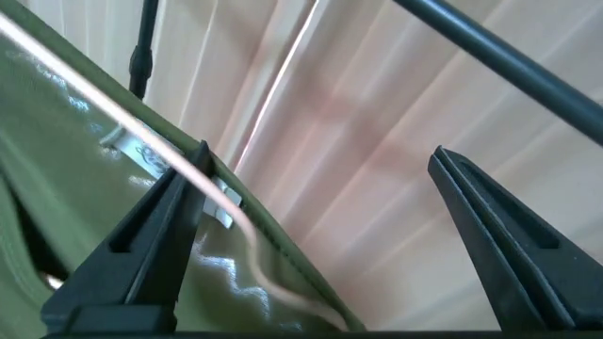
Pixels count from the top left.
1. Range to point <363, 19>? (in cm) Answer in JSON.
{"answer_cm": 49.6}
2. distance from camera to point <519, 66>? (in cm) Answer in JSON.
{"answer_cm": 22.1}
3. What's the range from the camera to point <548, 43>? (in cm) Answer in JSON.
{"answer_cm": 40.2}
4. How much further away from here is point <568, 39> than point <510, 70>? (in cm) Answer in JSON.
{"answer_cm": 16.5}
